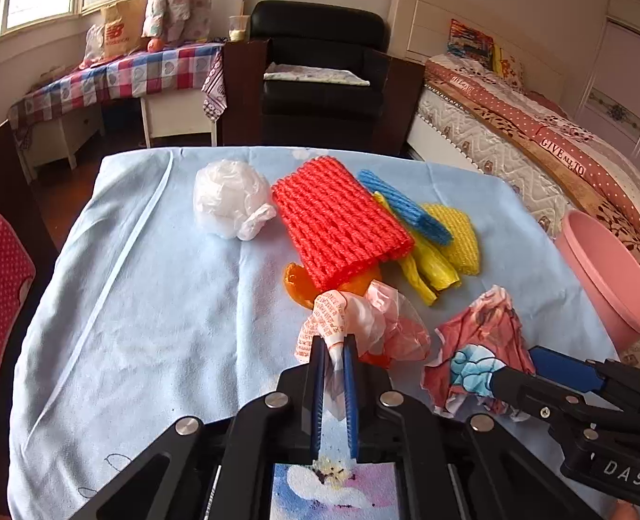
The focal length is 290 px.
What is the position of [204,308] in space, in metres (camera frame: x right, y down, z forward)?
(-0.075, 0.030, 0.175)

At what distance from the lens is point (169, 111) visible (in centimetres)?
113.2

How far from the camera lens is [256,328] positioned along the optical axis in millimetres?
171

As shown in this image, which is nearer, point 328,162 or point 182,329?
point 182,329

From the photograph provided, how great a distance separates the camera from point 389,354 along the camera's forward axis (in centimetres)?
14.1

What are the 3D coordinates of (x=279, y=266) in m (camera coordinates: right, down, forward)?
(-0.029, 0.004, 0.206)

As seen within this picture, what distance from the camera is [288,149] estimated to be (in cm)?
30.6

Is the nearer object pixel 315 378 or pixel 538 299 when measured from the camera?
pixel 315 378

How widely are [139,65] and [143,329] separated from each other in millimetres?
1350

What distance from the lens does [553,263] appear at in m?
0.254

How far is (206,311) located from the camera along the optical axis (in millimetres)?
174

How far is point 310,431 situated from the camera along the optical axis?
69mm

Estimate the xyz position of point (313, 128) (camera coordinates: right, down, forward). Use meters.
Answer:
(-0.037, -0.611, 1.258)

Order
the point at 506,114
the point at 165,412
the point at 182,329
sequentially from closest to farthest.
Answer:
the point at 165,412 → the point at 182,329 → the point at 506,114

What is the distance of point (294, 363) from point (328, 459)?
0.058 m

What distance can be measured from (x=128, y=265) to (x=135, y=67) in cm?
129.8

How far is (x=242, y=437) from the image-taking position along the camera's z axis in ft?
0.199

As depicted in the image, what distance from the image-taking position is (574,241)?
0.800ft

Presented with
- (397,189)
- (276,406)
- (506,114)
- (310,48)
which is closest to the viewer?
(276,406)

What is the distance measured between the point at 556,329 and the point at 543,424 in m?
0.099

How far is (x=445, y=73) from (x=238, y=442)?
5.099 ft

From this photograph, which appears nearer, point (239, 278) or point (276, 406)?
point (276, 406)

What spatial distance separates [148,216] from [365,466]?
0.248 meters
